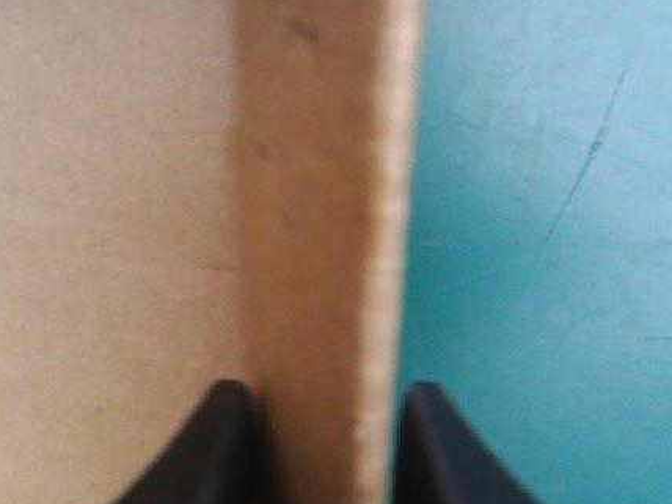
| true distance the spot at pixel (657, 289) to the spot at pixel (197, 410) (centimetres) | 10.6 |
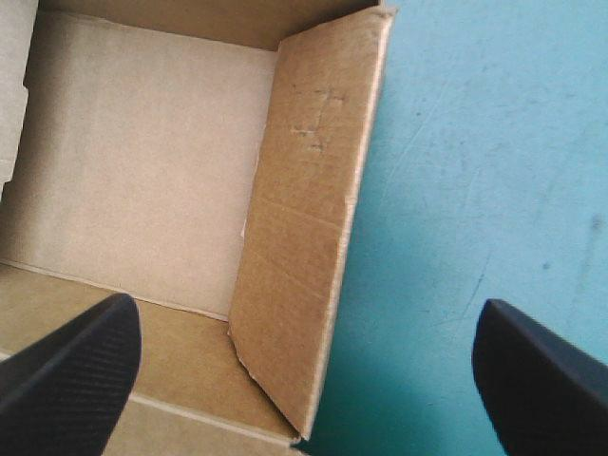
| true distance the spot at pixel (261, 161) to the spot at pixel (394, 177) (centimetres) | 8.2 |
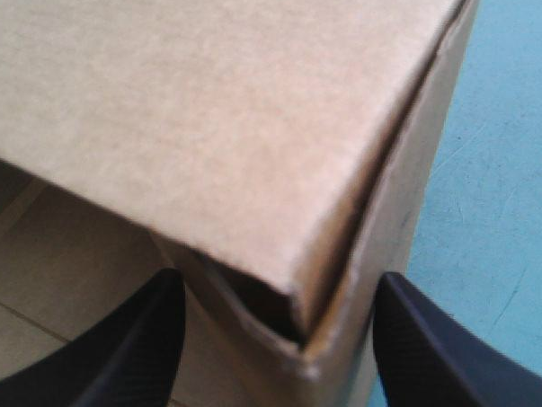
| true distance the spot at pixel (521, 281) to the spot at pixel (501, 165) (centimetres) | 7.7 |
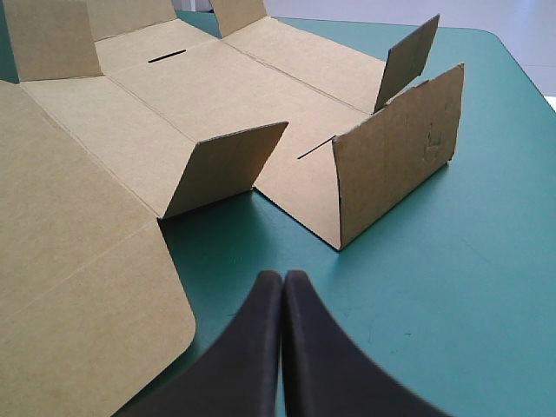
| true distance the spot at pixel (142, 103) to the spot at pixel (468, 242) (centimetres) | 36.7 |
